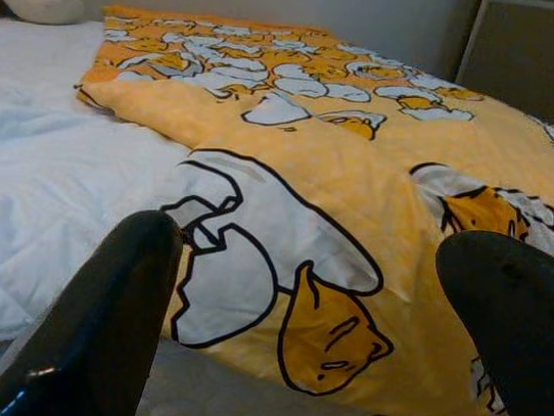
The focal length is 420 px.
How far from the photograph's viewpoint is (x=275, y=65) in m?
0.961

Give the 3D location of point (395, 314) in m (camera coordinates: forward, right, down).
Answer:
(0.432, 0.124, 0.111)

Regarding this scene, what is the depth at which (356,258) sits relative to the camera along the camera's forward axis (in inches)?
16.60

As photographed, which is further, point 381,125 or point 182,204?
point 381,125

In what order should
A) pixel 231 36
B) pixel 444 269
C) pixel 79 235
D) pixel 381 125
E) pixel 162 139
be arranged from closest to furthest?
1. pixel 444 269
2. pixel 79 235
3. pixel 162 139
4. pixel 381 125
5. pixel 231 36

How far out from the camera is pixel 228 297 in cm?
38.1

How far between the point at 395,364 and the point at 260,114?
339 mm

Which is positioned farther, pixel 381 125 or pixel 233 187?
pixel 381 125

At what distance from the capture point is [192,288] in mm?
369

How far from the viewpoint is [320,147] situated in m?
0.468

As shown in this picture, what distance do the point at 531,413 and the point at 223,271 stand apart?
0.324 metres

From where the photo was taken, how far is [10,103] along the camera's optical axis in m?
0.593

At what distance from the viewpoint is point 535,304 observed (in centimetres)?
7.0

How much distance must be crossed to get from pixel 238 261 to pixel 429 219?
21.0 centimetres

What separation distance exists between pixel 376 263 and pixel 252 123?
0.223 m

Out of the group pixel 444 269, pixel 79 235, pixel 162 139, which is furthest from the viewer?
pixel 162 139

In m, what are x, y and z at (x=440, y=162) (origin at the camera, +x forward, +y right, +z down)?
(0.575, 0.228, -0.064)

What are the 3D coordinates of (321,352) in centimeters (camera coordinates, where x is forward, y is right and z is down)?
(42.9, 4.6, 15.0)

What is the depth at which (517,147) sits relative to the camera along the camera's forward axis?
2.152 feet

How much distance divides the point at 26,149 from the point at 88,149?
67 millimetres

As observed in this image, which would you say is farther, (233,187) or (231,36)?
(231,36)

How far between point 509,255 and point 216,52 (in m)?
1.019

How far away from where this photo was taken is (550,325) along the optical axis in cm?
6.7
